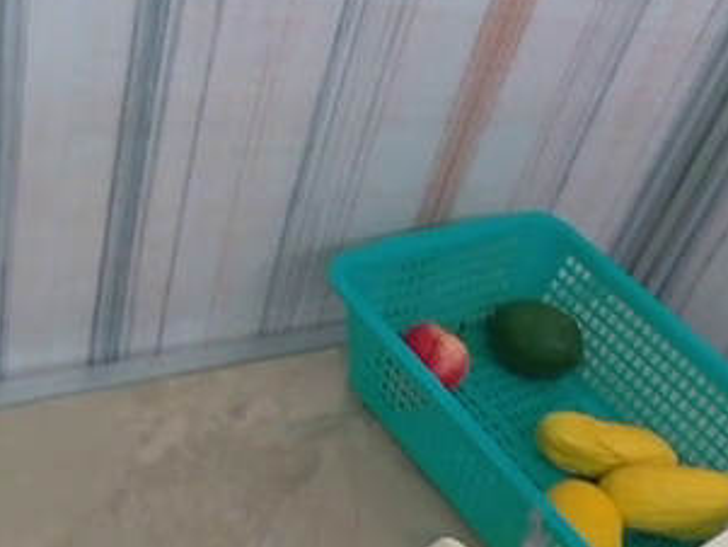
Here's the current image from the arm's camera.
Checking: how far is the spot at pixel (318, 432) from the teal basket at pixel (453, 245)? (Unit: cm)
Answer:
The distance is about 18.8 cm.
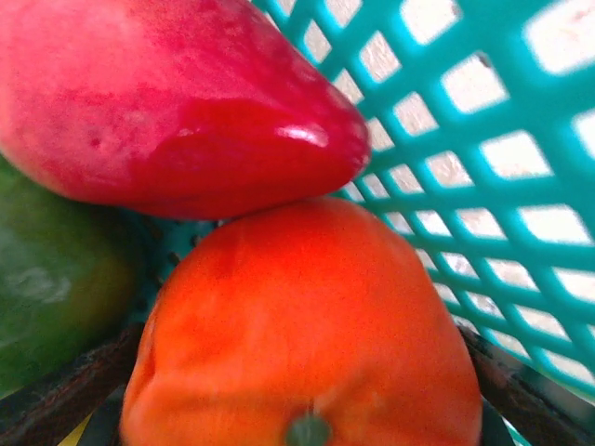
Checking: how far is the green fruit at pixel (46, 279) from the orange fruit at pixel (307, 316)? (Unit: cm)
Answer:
The distance is about 5.7 cm.
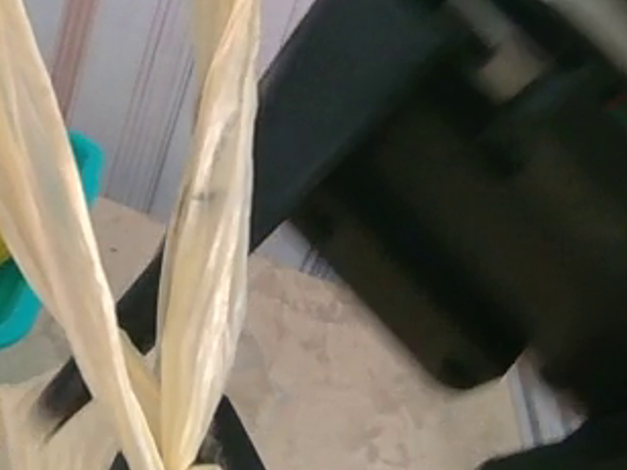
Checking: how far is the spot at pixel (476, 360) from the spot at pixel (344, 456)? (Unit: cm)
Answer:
The distance is about 43.6 cm.
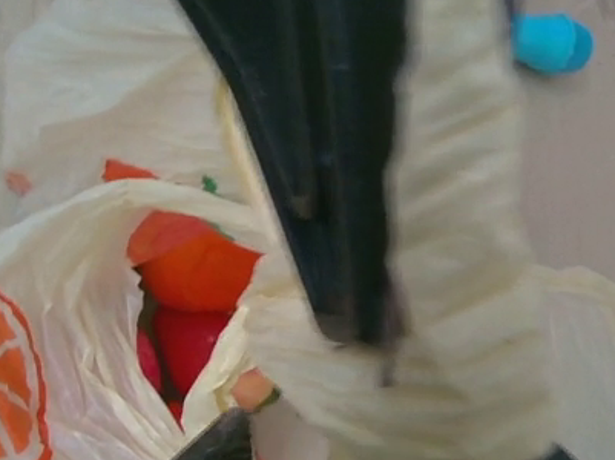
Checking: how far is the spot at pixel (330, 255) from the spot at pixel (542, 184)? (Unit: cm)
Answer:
The distance is about 46.1 cm.
